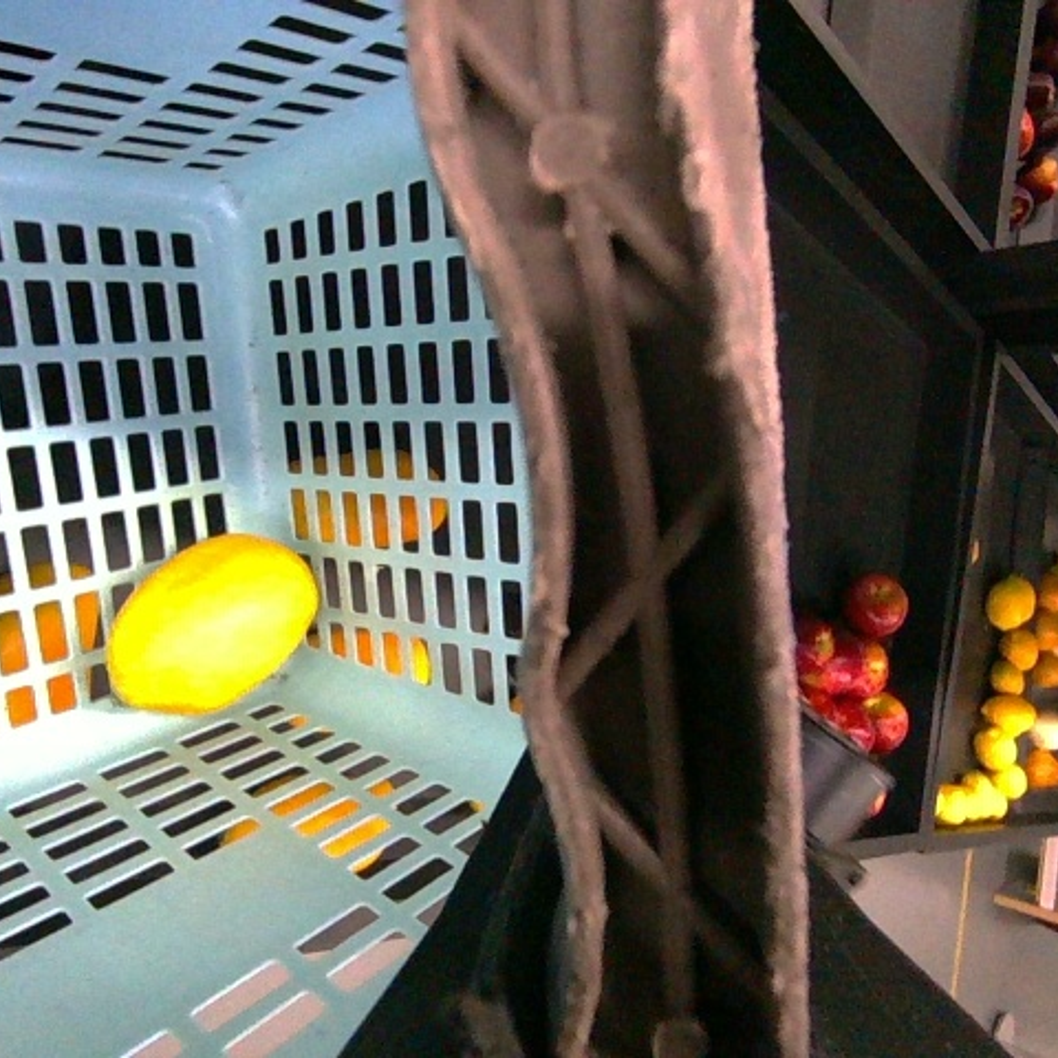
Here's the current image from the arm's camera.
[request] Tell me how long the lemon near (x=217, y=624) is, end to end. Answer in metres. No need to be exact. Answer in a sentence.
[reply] Taking its longest dimension, the lemon near (x=217, y=624) measures about 0.08 m.
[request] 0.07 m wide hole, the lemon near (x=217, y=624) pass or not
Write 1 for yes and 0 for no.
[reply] 1
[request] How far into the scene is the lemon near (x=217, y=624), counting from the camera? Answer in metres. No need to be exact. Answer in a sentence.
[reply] Looking through the camera, the lemon near (x=217, y=624) is about 0.31 m away.
